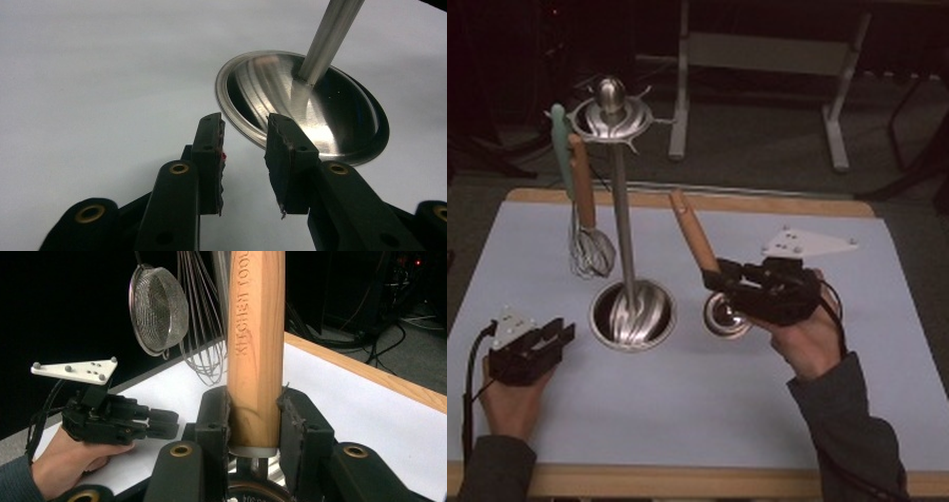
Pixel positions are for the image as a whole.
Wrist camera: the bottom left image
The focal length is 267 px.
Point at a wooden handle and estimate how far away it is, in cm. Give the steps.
Location: (255, 348)
Edges: (228, 354), (282, 354)
Size in the image = 282 - 228 = 54 px
Physical size ≈ 2.1 cm
Depth = focal length × physical size / size in the image = 267 × 2.1 / 54 = 10.4 cm
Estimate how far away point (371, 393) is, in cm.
42.1
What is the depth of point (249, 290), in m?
0.098
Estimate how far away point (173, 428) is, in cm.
35.9
